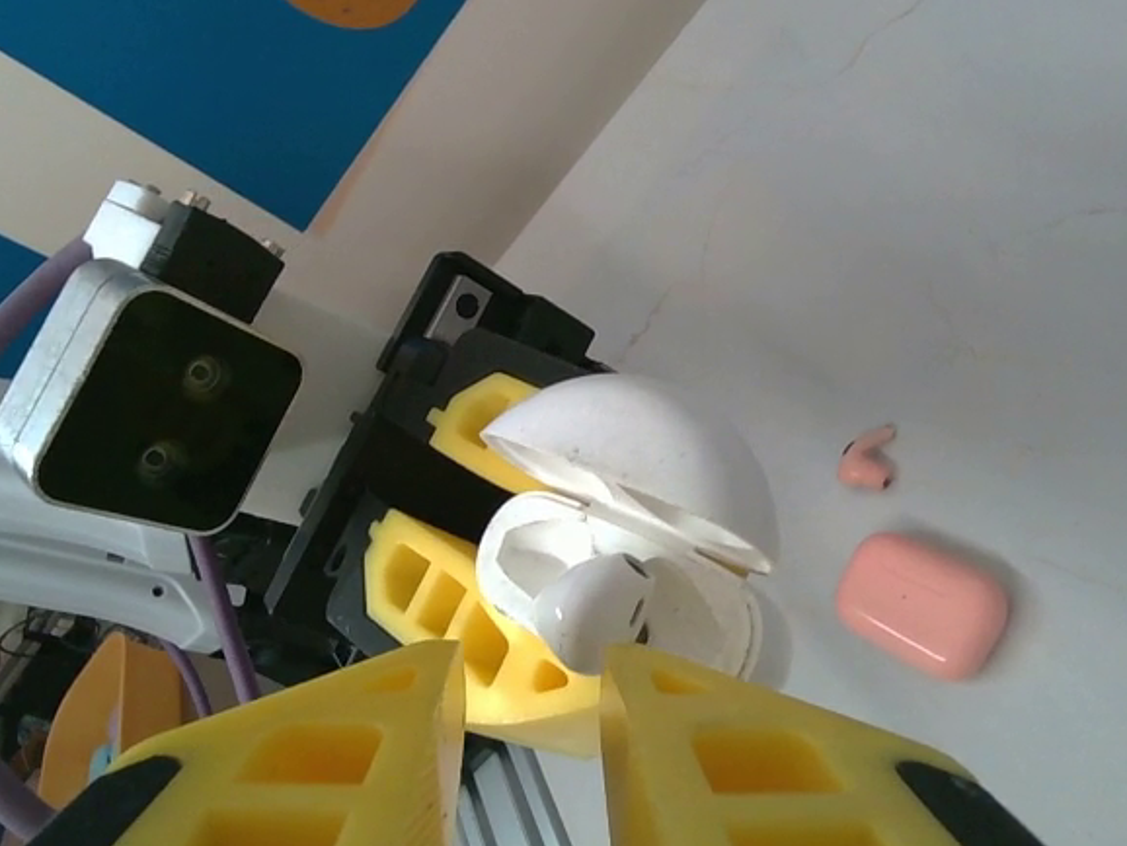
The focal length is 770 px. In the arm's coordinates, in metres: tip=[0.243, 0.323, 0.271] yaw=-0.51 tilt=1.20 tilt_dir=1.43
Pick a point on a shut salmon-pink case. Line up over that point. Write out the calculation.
Shut salmon-pink case: pixel (921, 603)
Spot straight below the gripper: (1070, 827)
Offset right in the image ≈ -0.020 m
Offset up in the image ≈ 0.074 m
Image right, in the arm's axes = (cos(yaw), sin(yaw)) = (cos(-0.51), sin(-0.51)) = (0.873, -0.488)
Image up, in the arm's axes = (-sin(yaw), cos(yaw)) = (0.488, 0.873)
Move = offset right × image right + offset up × image up = -0.020 × (0.873, -0.488) + 0.074 × (0.488, 0.873) = (0.019, 0.074) m
Goal = tip + move = (0.243, 0.323) + (0.019, 0.074) = (0.262, 0.397) m
Length of the move = √(0.019² + 0.074²) = 0.076 m
Lined up to begin with (within 0.02 m)? 0.076 ≥ 0.02, so no
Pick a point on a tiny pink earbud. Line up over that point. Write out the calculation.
Tiny pink earbud: pixel (862, 457)
Spot straight below the gripper: (1070, 827)
Offset right in the image ≈ -0.029 m
Offset up in the image ≈ 0.146 m
Image right, in the arm's axes = (cos(yaw), sin(yaw)) = (cos(-0.51), sin(-0.51)) = (0.873, -0.488)
Image up, in the arm's axes = (-sin(yaw), cos(yaw)) = (0.488, 0.873)
Move = offset right × image right + offset up × image up = -0.029 × (0.873, -0.488) + 0.146 × (0.488, 0.873) = (0.046, 0.142) m
Goal = tip + move = (0.243, 0.323) + (0.046, 0.142) = (0.289, 0.465) m
Length of the move = √(0.046² + 0.142²) = 0.149 m
Lined up to begin with (within 0.02 m)? 0.149 ≥ 0.02, so no
